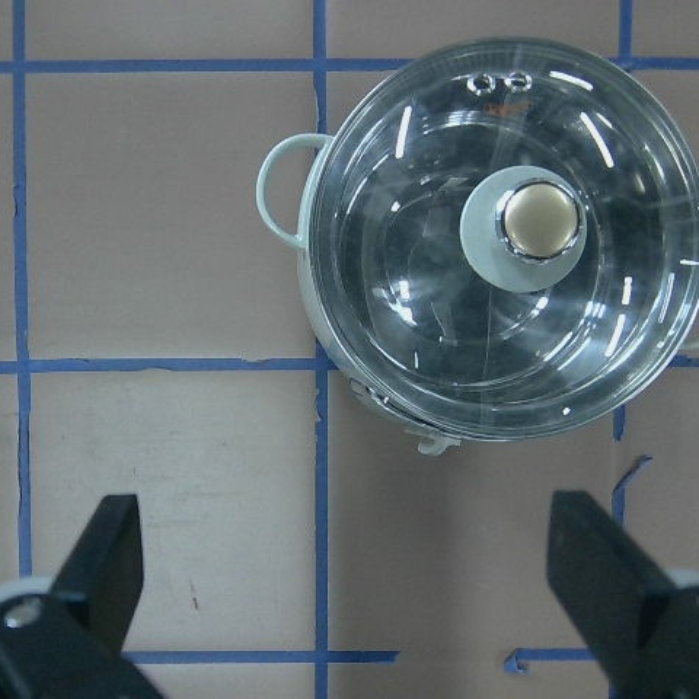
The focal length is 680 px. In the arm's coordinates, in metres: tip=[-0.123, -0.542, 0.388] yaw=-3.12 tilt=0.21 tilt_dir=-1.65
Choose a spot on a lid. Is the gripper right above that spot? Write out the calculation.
Lid: pixel (510, 229)
Where the gripper would land: (310, 396)
Offset right in the picture ≈ 0.099 m
Offset up in the picture ≈ 0.098 m
Picture right, in the arm's axes = (cos(yaw), sin(yaw)) = (cos(-3.12), sin(-3.12)) = (-1.000, -0.022)
Picture up, in the arm's axes = (-sin(yaw), cos(yaw)) = (0.022, -1.000)
Move = offset right × picture right + offset up × picture up = 0.099 × (-1.000, -0.022) + 0.098 × (0.022, -1.000) = (-0.097, -0.100) m
New position = tip + move = (-0.123, -0.542) + (-0.097, -0.100) = (-0.220, -0.642) m
Length of the move = √((-0.097)² + (-0.100)²) = 0.139 m
Lined up (within 0.02 m)? 0.139 ≥ 0.02, so no
